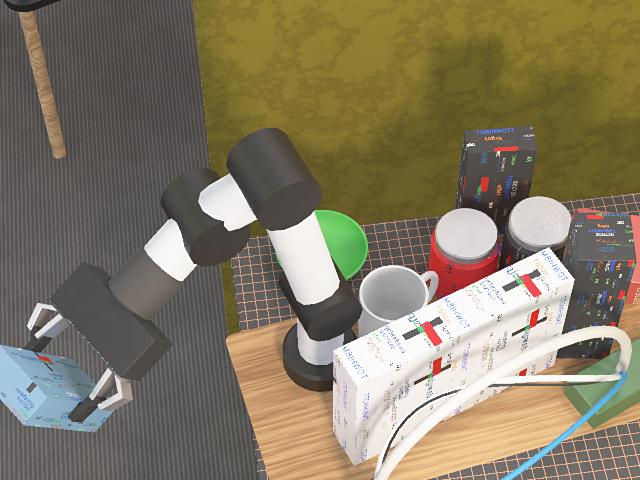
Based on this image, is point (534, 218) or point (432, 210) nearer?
point (534, 218)

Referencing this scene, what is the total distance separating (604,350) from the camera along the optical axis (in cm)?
185.7

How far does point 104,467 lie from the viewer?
2.658 m

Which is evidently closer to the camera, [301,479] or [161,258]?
[161,258]

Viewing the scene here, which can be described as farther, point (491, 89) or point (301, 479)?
point (491, 89)

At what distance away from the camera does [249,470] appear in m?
2.653

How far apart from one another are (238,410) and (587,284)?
1127 millimetres

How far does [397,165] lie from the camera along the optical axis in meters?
2.439

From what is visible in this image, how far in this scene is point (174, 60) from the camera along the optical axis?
325.1cm

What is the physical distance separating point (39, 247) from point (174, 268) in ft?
4.655

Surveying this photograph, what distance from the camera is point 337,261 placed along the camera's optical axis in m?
1.963

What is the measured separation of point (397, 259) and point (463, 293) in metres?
0.278

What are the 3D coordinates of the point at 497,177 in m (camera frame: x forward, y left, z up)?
(1.890, -0.230, 0.081)

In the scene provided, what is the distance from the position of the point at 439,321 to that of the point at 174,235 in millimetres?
325

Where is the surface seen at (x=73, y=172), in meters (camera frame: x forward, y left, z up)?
(3.064, 0.518, 0.142)

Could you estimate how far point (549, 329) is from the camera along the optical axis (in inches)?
70.11

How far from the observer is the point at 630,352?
1755 mm
